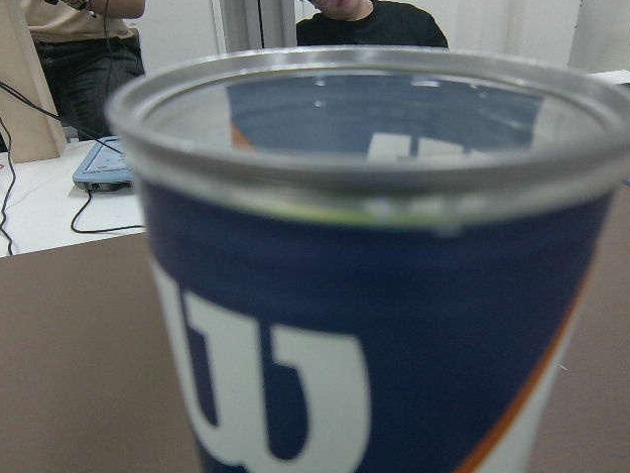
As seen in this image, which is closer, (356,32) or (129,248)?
(129,248)

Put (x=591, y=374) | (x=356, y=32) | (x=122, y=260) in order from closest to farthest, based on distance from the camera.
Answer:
1. (x=591, y=374)
2. (x=122, y=260)
3. (x=356, y=32)

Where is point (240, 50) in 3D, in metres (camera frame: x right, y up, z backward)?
(-0.065, 0.162, -0.411)

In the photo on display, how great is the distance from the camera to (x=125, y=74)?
132.5 centimetres

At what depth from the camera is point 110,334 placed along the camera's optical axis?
36.6 centimetres

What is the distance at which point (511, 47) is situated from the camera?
2.22m

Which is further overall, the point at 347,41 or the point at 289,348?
the point at 347,41

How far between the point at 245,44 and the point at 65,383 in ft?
1.00

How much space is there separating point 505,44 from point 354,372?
97.79 inches

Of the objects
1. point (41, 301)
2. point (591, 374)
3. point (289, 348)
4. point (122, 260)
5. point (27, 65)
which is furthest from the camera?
point (27, 65)

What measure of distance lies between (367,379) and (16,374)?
11.94 inches

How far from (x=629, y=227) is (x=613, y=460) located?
0.28m

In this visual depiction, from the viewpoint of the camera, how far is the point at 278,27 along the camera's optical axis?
1.347 ft

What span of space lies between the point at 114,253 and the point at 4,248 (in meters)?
0.35

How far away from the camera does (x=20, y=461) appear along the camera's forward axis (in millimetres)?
274

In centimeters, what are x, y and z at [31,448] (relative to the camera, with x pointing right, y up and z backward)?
(-17.3, -12.9, -28.2)

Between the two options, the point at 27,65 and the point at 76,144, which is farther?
the point at 76,144

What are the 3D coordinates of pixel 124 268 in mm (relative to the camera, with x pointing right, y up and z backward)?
(-180, -31, -441)

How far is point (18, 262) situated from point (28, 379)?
0.571 feet

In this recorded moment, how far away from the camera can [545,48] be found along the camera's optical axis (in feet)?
6.71

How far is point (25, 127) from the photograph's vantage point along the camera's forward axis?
0.95 m

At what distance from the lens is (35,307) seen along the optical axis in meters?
0.40

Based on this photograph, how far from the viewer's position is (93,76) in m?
1.25
